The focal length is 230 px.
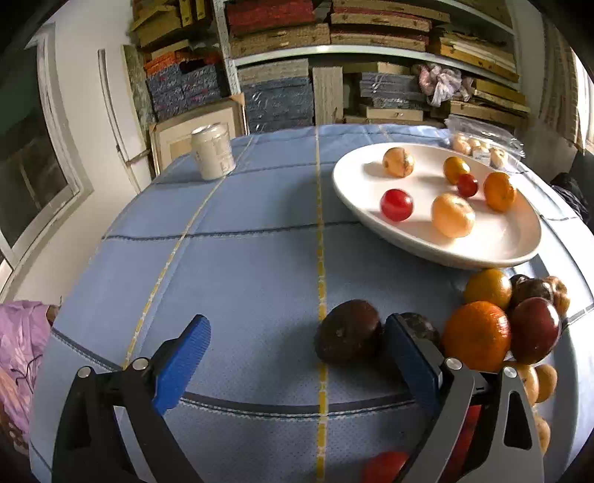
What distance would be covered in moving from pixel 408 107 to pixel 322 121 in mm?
517

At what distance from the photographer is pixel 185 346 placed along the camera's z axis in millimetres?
83

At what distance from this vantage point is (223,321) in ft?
0.53

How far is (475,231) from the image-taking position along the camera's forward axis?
0.18 meters

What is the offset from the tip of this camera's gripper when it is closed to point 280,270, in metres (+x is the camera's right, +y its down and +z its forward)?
(-0.014, -0.020, 0.060)

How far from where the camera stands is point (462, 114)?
84.4cm

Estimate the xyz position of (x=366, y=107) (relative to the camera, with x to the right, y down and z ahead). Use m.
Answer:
(0.381, -0.815, 1.052)

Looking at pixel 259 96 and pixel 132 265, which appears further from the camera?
pixel 259 96

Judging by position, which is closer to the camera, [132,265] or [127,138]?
[132,265]

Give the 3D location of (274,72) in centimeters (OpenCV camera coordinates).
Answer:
(-13.1, -99.3, 96.5)

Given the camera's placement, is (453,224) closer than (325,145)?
Yes

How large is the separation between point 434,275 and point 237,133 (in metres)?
1.25

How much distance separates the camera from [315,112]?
1.12 m

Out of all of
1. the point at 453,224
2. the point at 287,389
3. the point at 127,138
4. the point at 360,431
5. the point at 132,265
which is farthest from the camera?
the point at 127,138

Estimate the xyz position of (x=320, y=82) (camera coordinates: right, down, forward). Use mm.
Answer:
(123, -941, 1002)

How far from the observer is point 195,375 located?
130 millimetres

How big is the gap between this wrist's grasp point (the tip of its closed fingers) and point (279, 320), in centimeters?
3.2

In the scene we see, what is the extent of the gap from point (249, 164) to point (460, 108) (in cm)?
125.1

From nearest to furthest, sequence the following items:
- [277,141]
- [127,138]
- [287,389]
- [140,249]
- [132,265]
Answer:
[287,389]
[132,265]
[140,249]
[277,141]
[127,138]

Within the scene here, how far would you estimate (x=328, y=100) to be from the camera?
107.5 centimetres

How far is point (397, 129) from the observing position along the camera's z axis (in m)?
0.46

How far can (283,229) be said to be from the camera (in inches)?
9.07

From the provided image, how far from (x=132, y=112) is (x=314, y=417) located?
1653 millimetres

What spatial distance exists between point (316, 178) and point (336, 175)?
8.2cm

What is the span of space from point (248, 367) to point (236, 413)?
0.03 meters

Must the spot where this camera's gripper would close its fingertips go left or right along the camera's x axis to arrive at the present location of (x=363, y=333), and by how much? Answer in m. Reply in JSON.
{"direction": "right", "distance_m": 0.034}

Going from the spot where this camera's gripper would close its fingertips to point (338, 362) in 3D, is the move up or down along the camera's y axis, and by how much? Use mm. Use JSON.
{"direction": "down", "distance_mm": 25}
